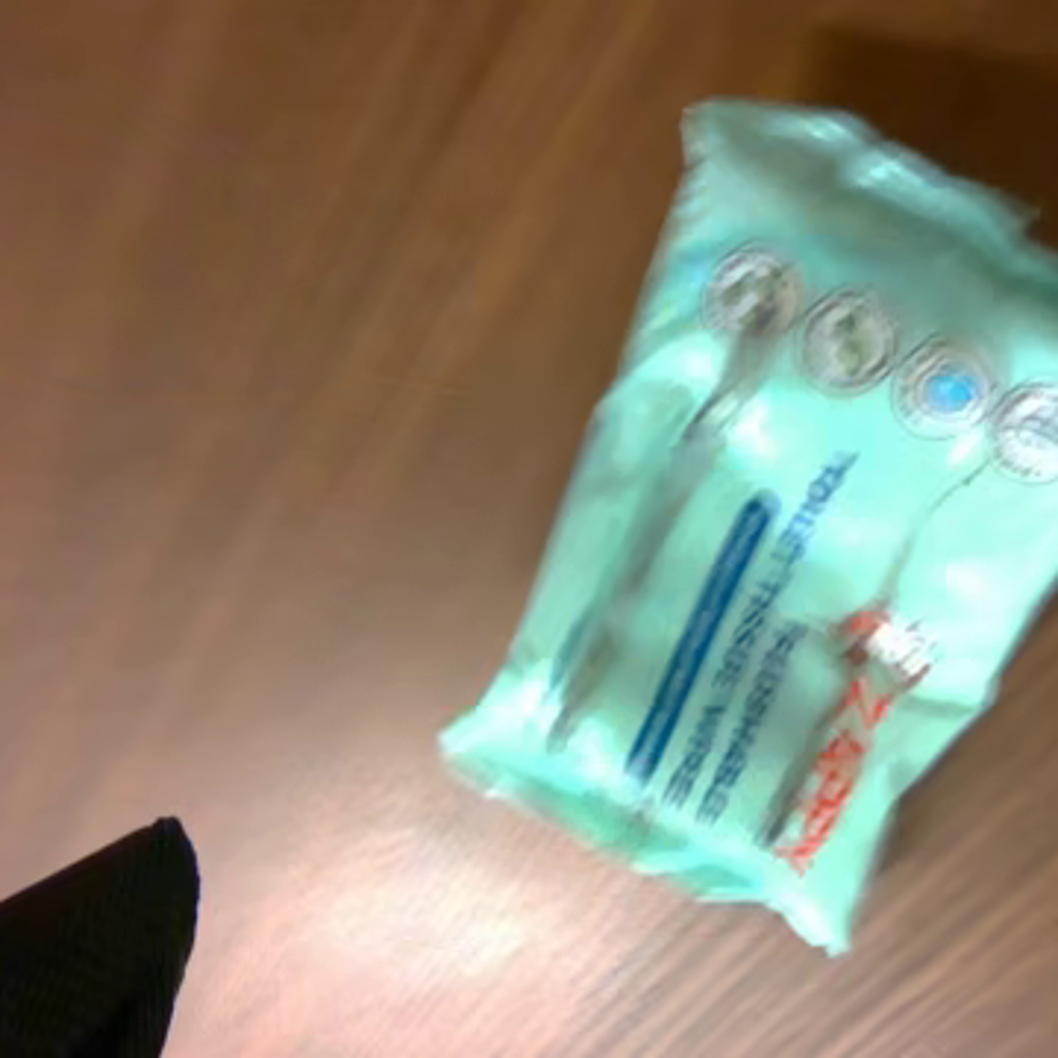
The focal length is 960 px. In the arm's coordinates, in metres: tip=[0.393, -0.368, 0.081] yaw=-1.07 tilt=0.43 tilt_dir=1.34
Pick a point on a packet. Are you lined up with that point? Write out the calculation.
Packet: pixel (889, 401)
Going straight down, the gripper lands at: (780, 691)
Gap right in the image ≈ 0.015 m
Gap up in the image ≈ 0.046 m
Image right, in the arm's axes = (cos(yaw), sin(yaw)) = (cos(-1.07), sin(-1.07)) = (0.480, -0.877)
Image up, in the arm's axes = (-sin(yaw), cos(yaw)) = (0.877, 0.480)
Move = gap right × image right + gap up × image up = 0.015 × (0.480, -0.877) + 0.046 × (0.877, 0.480) = (0.048, 0.009) m
New position = tip + move = (0.393, -0.368) + (0.048, 0.009) = (0.441, -0.359) m
Distance to move = √(0.048² + 0.009²) = 0.049 m
Lined up (within 0.02 m)? 0.049 ≥ 0.02, so no
